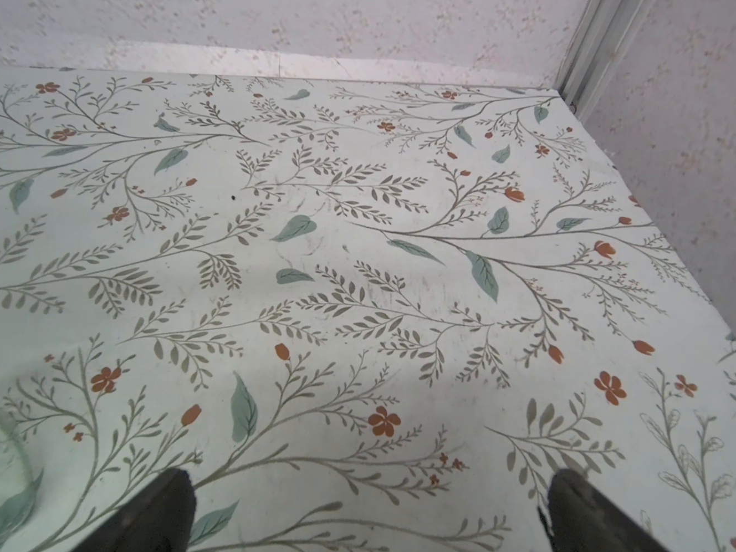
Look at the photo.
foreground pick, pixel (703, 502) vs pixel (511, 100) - Pixel (703, 502)
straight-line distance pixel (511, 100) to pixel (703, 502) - 13.9 in
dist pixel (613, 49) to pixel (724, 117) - 5.8 in
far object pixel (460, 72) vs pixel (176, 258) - Pixel (460, 72)
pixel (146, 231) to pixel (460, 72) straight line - 15.0 in
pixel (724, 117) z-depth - 11.5 in
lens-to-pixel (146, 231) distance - 9.6 in
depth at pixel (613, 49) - 15.4 in
